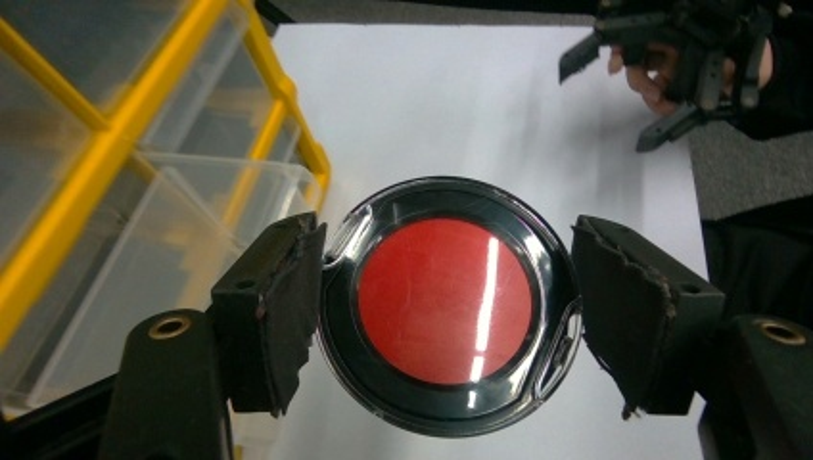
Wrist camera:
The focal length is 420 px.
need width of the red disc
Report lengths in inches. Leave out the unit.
1.4
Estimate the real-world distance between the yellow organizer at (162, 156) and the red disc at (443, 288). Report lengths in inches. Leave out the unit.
7.1
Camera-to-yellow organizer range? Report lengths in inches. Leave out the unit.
8.0
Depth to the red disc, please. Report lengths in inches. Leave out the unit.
3.4
